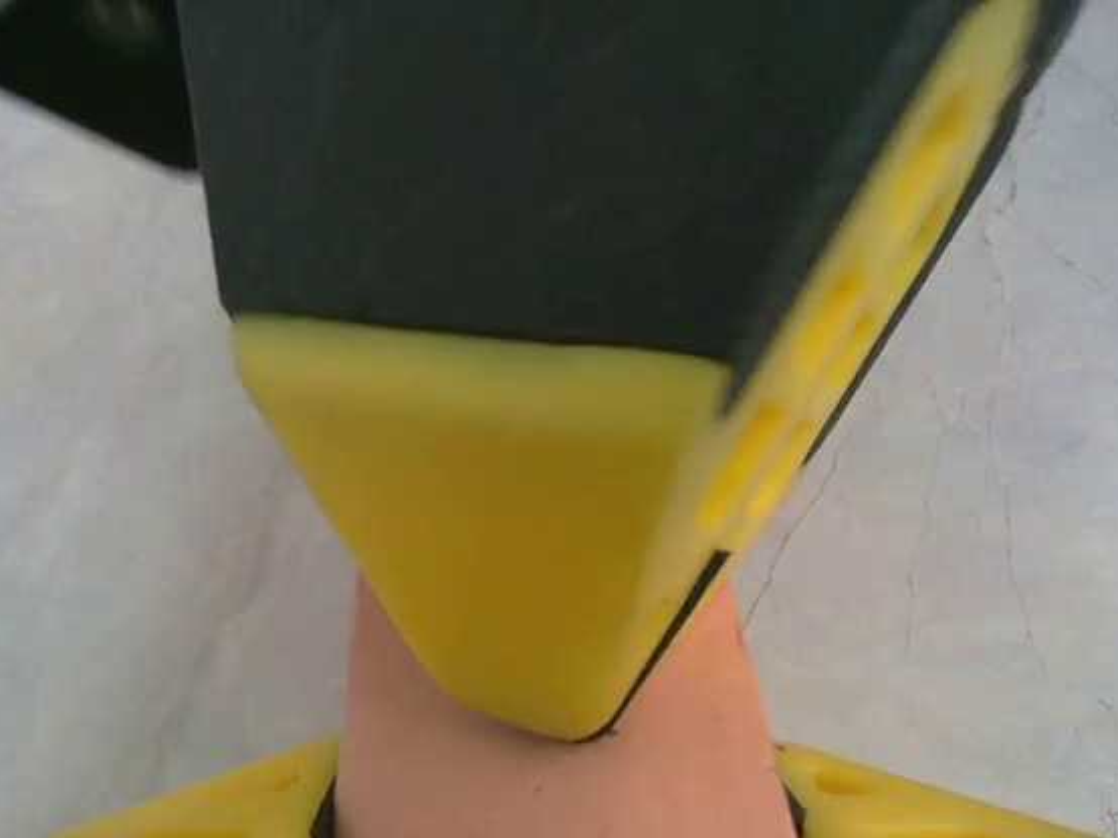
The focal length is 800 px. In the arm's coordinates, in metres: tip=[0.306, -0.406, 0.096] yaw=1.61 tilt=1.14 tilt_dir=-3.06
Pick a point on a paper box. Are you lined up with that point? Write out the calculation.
Paper box: pixel (545, 828)
Going straight down, the gripper lands at: (560, 787)
Error right in the picture: about 0.002 m
Error up in the picture: about -0.011 m
Picture right, in the arm's axes = (cos(yaw), sin(yaw)) = (cos(1.61), sin(1.61)) = (-0.039, 0.999)
Picture up, in the arm's axes = (-sin(yaw), cos(yaw)) = (-0.999, -0.039)
Move = error right * picture right + error up * picture up = 0.002 * (-0.039, 0.999) + (-0.011) * (-0.999, -0.039) = (0.011, 0.002) m
Goal = tip + move = (0.306, -0.406) + (0.011, 0.002) = (0.317, -0.404) m
Distance to move = sqrt(0.011^2 + 0.002^2) = 0.011 m
Lined up (within 0.02 m)? 0.011 < 0.02, so yes
